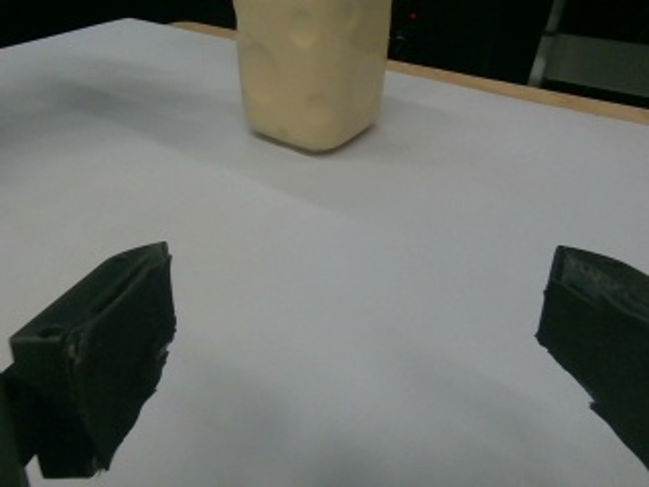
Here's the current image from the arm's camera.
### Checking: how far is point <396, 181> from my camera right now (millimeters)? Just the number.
280

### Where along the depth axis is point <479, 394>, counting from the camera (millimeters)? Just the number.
164

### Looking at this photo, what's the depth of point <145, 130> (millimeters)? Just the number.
333

